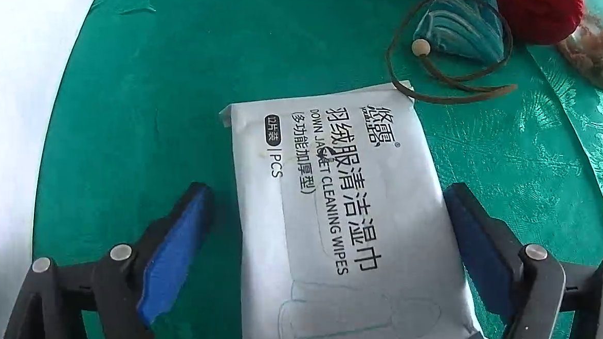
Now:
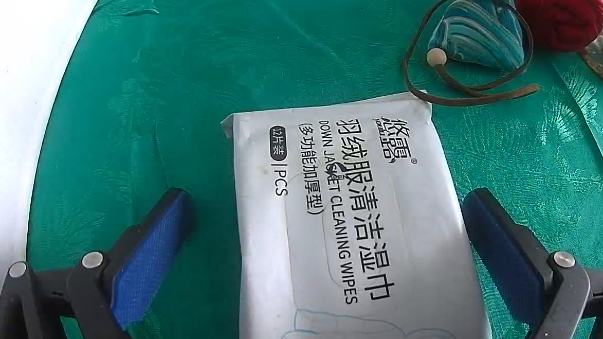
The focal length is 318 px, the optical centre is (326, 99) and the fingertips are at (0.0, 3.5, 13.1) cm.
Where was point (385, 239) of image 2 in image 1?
[372, 215]
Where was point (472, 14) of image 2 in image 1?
[455, 8]
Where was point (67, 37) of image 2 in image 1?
[66, 34]
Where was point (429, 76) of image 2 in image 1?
[413, 67]
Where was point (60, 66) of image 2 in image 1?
[61, 62]
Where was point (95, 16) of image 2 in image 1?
[93, 14]
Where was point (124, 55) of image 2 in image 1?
[124, 51]
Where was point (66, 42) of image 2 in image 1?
[65, 39]
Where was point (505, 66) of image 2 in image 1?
[485, 58]
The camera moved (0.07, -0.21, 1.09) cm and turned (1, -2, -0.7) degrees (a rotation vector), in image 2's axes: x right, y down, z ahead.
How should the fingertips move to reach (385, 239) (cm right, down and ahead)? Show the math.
Match in image 1: (372, 215)
Lens distortion: too large to triangulate
Depth ≈ 8.6 cm
Right of the camera ≈ 1.7 cm
Down from the camera ≈ 4.1 cm
Offset = (right, down, depth) - fingertips = (1.7, 4.1, 8.6) - (0.0, 3.5, 13.1) = (1.7, 0.6, -4.5) cm
Would the fingertips close on that exact spot? maybe
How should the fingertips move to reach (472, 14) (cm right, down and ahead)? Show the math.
Match in image 1: (455, 8)
Lens distortion: too large to triangulate
Depth ≈ 13.6 cm
Right of the camera ≈ 7.0 cm
Down from the camera ≈ -4.1 cm
Offset = (right, down, depth) - fingertips = (7.0, -4.1, 13.6) - (0.0, 3.5, 13.1) = (7.0, -7.6, 0.5) cm
Would the fingertips close on that exact spot? no
